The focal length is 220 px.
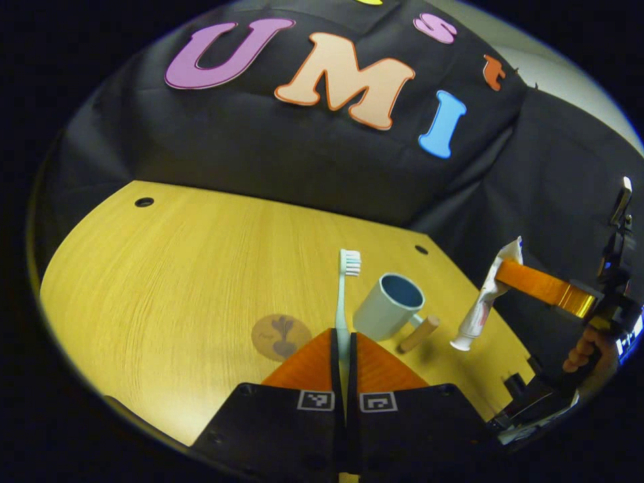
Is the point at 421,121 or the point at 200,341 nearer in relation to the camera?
the point at 200,341

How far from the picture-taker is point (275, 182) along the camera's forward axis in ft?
1.941

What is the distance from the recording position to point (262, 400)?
5.8 cm

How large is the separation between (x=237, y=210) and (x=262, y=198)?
12.2 cm

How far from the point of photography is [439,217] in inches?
31.92

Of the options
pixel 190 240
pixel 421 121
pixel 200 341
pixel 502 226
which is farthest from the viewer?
pixel 502 226

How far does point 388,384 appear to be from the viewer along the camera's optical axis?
0.239ft

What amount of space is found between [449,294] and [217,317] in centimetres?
55.6

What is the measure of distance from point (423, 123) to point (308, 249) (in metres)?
0.578

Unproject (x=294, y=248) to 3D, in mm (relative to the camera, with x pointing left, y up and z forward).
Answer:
(60, -17, 465)

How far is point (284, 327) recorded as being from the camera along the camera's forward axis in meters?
0.277

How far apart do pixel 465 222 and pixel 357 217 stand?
21.15 inches

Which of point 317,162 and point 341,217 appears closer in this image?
point 317,162

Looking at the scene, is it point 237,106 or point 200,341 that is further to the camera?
point 237,106

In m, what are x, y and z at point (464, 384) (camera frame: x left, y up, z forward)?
(-0.241, -0.290, 0.233)

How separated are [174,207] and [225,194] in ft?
0.568

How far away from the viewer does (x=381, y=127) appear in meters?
0.536

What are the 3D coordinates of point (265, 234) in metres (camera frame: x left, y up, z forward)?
(0.127, 0.018, 0.469)

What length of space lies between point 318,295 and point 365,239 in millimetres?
316

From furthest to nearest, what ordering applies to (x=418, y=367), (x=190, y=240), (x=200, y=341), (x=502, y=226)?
(x=502, y=226)
(x=190, y=240)
(x=418, y=367)
(x=200, y=341)

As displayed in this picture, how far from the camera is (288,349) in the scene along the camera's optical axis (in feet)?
0.812

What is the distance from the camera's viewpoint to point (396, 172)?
0.647m

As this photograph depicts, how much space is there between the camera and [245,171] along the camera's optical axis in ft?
1.786
